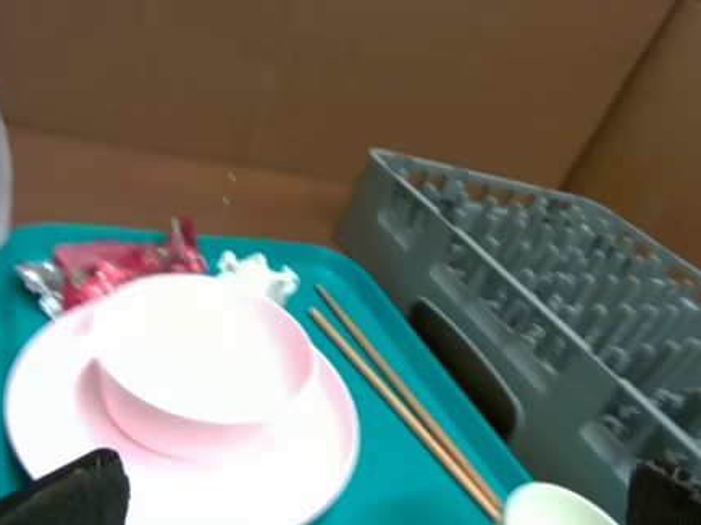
Which way should the end effector shift to line up with the bowl at (204, 349), left or right?
That's left.
I need to center on the crinkled red snack wrapper. Shift left or right?
I'd say left.
What is the depth gap between the gripper fingertips and the bowl at (204, 349), along the approach direction only?
Estimated 0.21 meters.
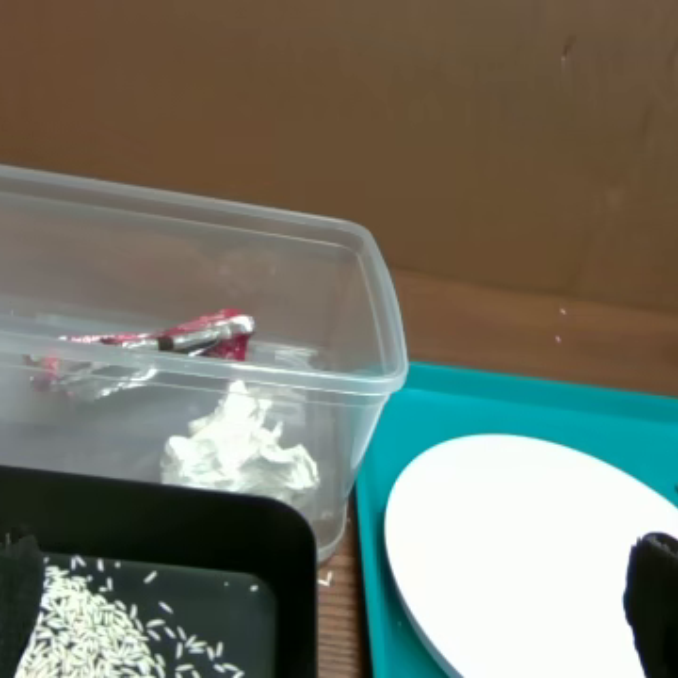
Which way should the end effector shift to line up with the teal serving tray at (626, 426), left or right?
That's right.
What is the depth gap between the gripper fingertips and the teal serving tray, along the approach direction only?
Estimated 0.31 meters.
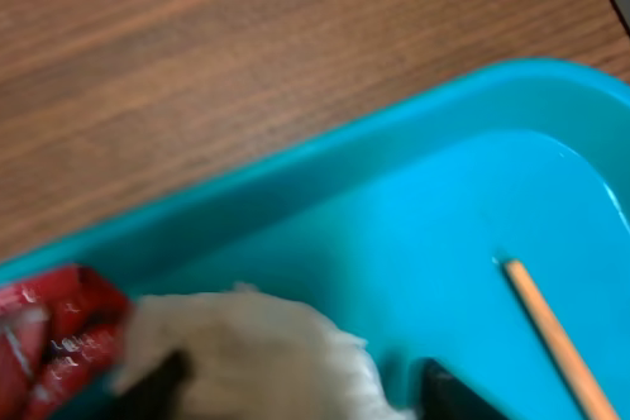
Which way should the end effector shift to line up with the teal serving tray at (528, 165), left or right?
That's right.
What is the depth gap between the gripper fingertips and the teal serving tray, along the approach direction only?
Estimated 0.05 meters.
